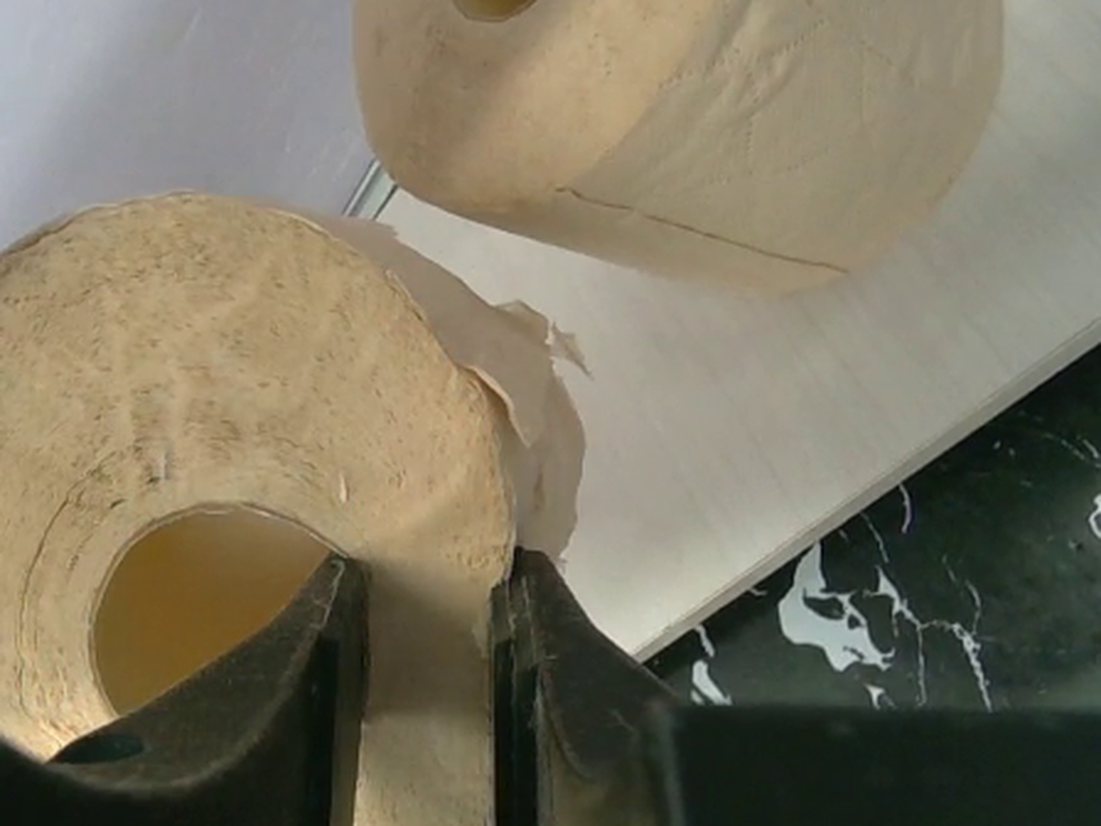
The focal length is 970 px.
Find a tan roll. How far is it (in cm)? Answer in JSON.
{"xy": [713, 70], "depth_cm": 16.1}
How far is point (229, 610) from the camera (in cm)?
14.2
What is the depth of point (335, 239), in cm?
12.1
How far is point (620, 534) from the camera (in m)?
0.290
